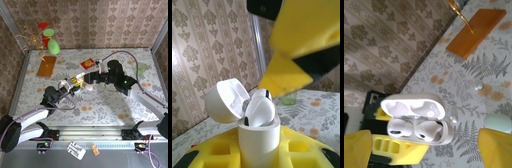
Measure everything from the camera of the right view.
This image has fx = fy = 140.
Is the pale mint pebble-shaped case at (498, 122) leftward or rightward of the gripper?
Options: left | right
Answer: right
By how much, and which way, is the open case at (415, 134) off to the side of the gripper? A rough figure will do.
Answer: Left by 8mm
What's the along-axis gap between the gripper tips and the open case at (415, 134)?
Options: 50mm | 16mm | 88mm | 28mm
Answer: 16mm
